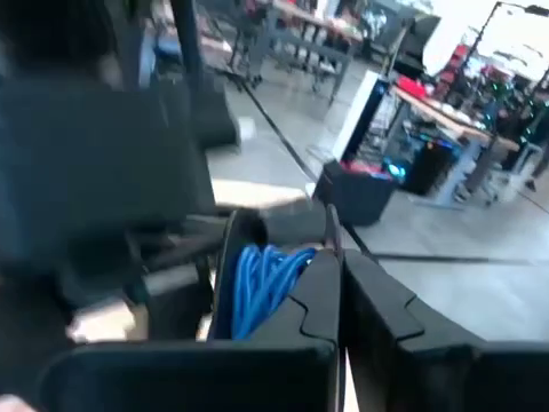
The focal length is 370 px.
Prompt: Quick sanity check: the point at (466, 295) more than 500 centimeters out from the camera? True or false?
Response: False

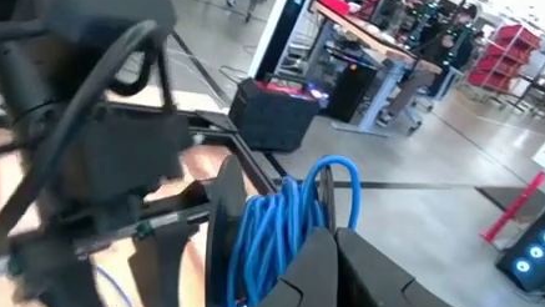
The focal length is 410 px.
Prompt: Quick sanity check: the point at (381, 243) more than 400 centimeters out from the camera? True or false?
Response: False

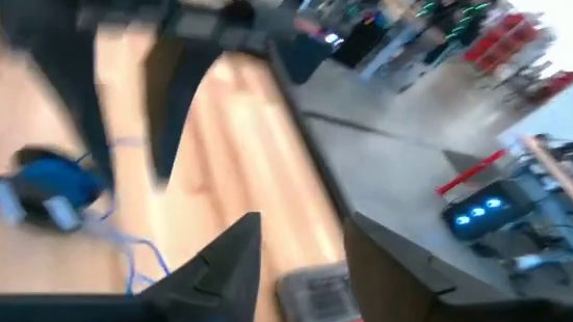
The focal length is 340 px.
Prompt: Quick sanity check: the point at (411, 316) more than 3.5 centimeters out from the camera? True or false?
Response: True

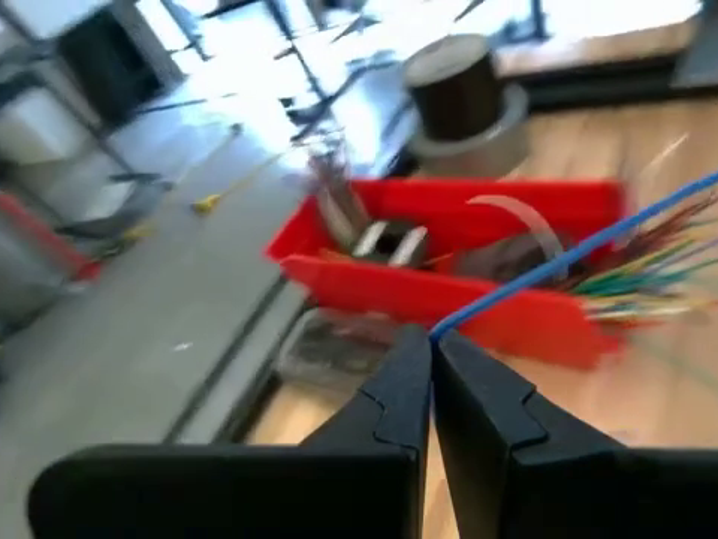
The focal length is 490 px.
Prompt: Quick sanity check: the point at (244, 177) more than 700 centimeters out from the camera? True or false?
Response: False

